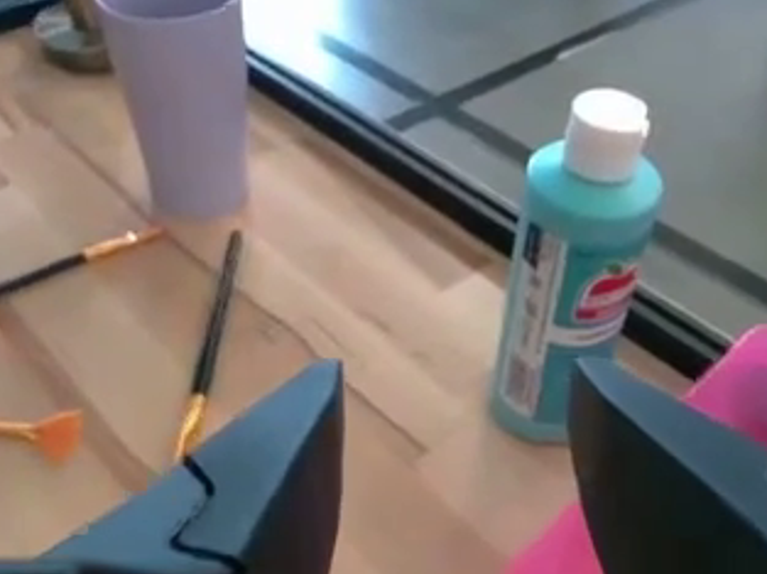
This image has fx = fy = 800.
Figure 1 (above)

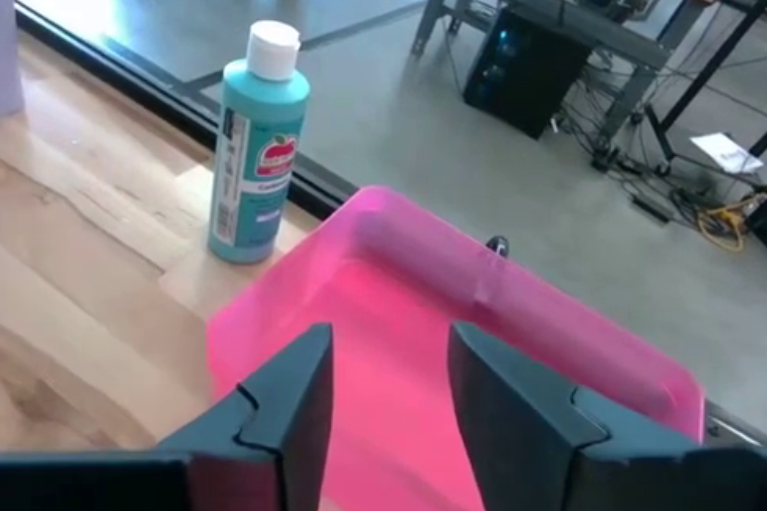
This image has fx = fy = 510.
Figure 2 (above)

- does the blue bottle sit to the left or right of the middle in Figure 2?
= left
